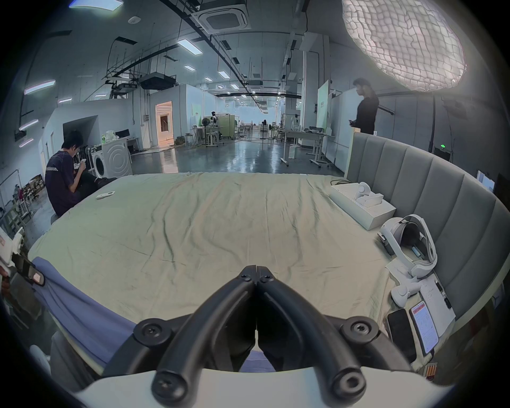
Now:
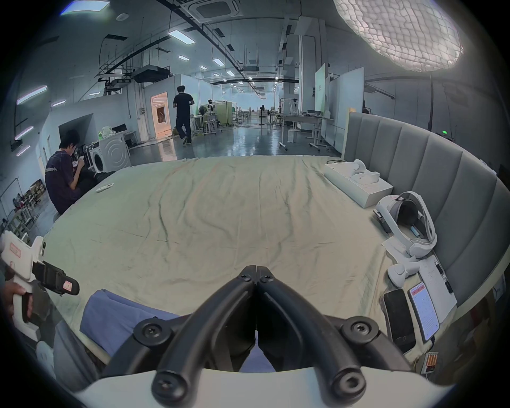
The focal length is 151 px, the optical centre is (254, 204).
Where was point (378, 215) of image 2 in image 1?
[382, 237]
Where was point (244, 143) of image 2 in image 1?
[244, 157]
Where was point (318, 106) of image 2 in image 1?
[320, 123]
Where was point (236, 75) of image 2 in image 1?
[240, 89]
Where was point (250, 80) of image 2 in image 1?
[253, 94]
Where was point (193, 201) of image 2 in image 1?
[199, 219]
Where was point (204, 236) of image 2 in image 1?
[213, 258]
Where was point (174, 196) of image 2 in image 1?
[179, 213]
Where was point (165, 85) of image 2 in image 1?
[171, 94]
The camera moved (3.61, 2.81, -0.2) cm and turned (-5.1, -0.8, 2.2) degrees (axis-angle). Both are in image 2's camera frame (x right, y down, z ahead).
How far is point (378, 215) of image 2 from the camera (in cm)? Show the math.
In image 1: (382, 237)
Lens distortion: too large to triangulate
Estimated depth ~ 39.5 cm
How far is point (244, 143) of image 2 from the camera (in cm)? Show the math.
In image 1: (244, 157)
Lens distortion: small
Corrected for the turn = (244, 157) rotated by (5.1, 0.8, -2.2) degrees = (244, 142)
Disparity in y = 142 - 143 = -1 px, too small to triangulate
Estimated depth ~ 365.5 cm
